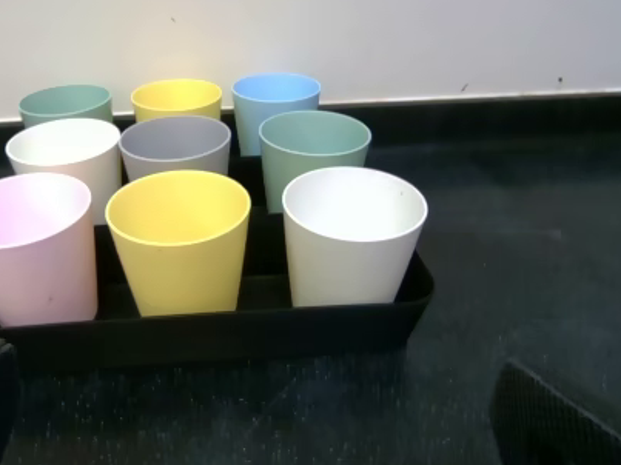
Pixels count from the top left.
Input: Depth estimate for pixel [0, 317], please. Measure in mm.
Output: 246
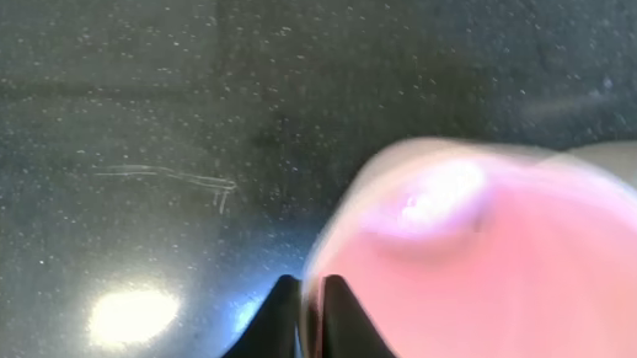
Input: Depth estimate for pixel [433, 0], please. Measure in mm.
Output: 161
